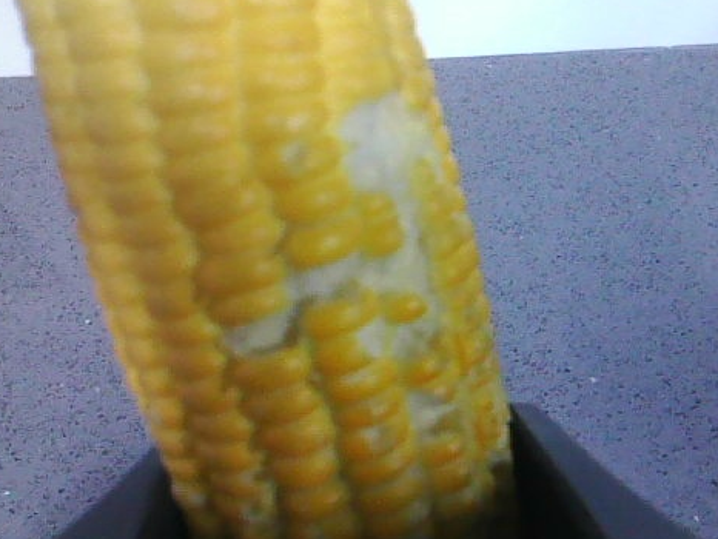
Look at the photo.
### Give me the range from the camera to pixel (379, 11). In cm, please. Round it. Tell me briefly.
In camera coordinates, pixel (379, 11) has a depth of 8 cm.

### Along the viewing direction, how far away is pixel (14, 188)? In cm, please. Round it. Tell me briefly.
Pixel (14, 188) is at a depth of 51 cm.

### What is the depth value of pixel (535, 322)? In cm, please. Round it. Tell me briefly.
The camera is separated from pixel (535, 322) by 44 cm.

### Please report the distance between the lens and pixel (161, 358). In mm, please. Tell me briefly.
Looking through the camera, pixel (161, 358) is about 82 mm away.

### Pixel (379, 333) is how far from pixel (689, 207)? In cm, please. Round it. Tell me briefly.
As the crow flies, pixel (689, 207) to pixel (379, 333) is 45 cm.

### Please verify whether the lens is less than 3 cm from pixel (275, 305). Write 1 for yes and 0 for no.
0

